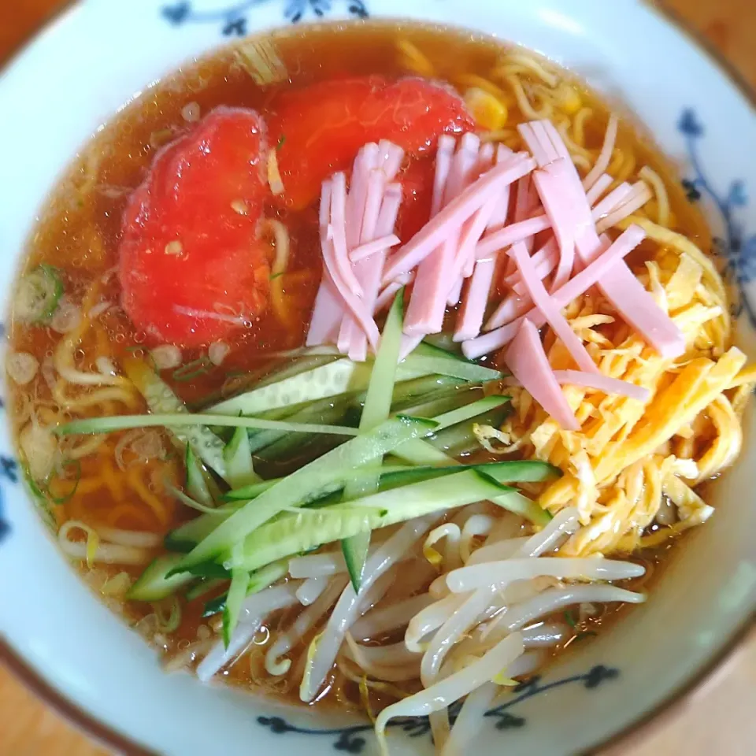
The depth of the corn kernel @ x=485, y=109 is 0.227m.
The camera's distance to the spot at x=619, y=208 comes out to 0.215m.
The vector from the tomato slice @ x=198, y=235 to the corn kernel @ x=485, y=109 has a length of 0.068m.
